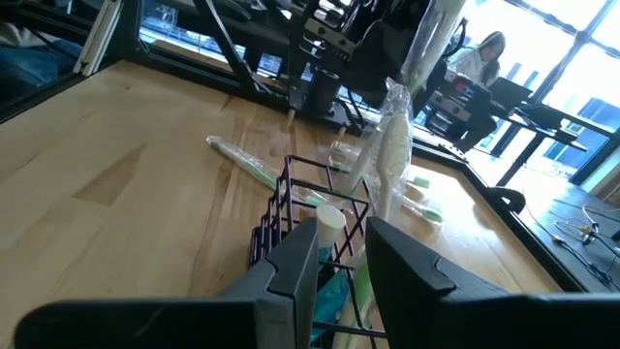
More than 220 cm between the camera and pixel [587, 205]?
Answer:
Yes
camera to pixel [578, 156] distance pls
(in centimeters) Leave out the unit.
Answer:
392.8
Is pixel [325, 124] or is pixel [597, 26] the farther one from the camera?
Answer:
pixel [597, 26]
